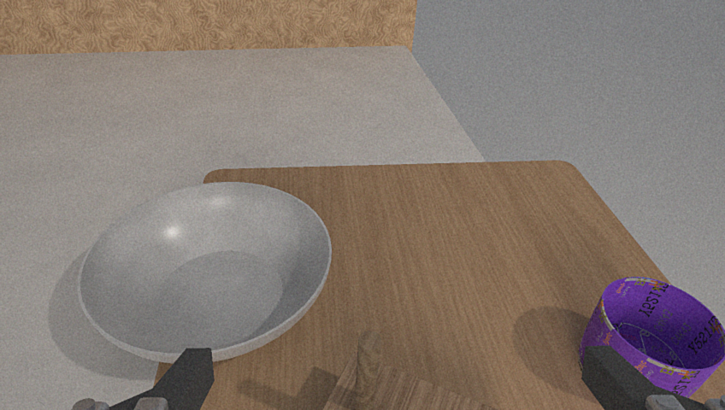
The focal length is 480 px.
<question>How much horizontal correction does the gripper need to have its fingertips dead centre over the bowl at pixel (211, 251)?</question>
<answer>19.7 cm</answer>
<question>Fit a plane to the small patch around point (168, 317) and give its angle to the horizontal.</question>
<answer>0 degrees</answer>
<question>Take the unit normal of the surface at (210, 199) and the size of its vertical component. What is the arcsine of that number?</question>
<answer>27 degrees</answer>
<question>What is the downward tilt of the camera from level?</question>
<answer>38 degrees</answer>
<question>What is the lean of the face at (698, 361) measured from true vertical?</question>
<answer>3 degrees</answer>
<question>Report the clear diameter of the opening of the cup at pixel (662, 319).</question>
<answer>7.0 cm</answer>
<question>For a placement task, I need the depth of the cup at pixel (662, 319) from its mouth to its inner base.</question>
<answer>5.0 cm</answer>
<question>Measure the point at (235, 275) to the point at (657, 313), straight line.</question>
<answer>31.1 cm</answer>
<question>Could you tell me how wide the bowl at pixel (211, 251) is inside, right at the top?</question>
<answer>16.5 cm</answer>
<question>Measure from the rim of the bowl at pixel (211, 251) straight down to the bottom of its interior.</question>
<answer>4.4 cm</answer>
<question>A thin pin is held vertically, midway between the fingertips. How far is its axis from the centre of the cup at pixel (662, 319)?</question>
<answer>21.1 cm</answer>
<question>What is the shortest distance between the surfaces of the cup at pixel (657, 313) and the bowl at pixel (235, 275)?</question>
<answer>17.7 cm</answer>
